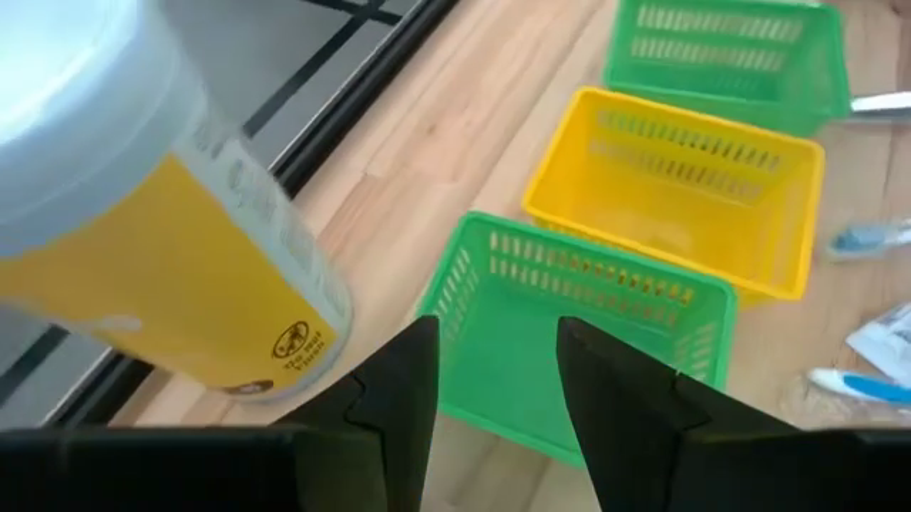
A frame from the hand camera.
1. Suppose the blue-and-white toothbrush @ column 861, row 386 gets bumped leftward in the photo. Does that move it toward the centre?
Yes.
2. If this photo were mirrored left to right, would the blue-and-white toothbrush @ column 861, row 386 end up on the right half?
No.
